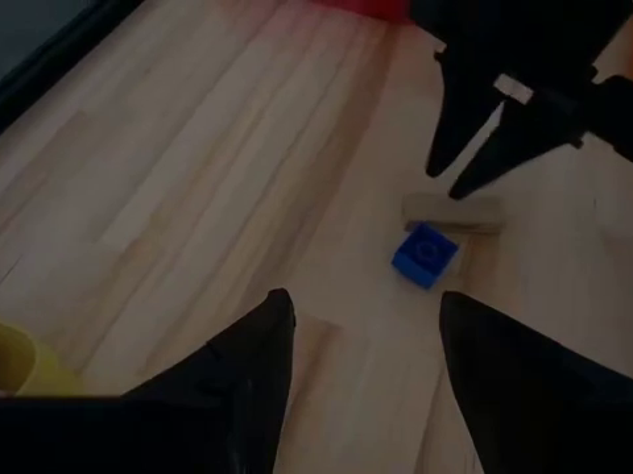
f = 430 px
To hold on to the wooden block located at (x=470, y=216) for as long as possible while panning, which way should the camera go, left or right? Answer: right
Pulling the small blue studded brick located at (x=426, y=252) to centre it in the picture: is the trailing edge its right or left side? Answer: right
